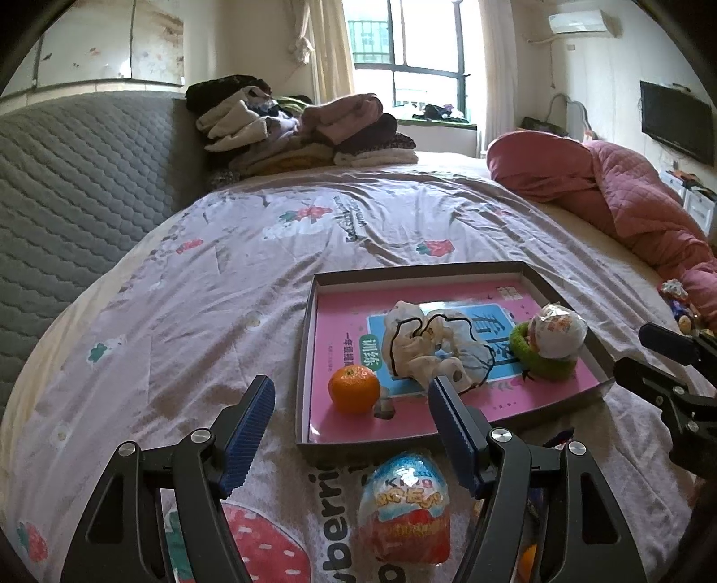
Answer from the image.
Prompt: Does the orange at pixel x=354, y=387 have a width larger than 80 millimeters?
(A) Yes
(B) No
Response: (B)

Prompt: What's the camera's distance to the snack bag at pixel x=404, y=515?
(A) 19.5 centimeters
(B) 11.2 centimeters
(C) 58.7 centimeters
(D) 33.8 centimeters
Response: (B)

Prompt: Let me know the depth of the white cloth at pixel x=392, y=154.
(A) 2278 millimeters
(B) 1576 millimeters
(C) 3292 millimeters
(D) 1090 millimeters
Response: (D)

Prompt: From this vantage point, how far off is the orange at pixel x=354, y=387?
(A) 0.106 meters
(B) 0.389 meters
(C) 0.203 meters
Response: (C)

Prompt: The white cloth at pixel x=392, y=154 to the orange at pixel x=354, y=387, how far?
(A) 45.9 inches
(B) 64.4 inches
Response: (A)

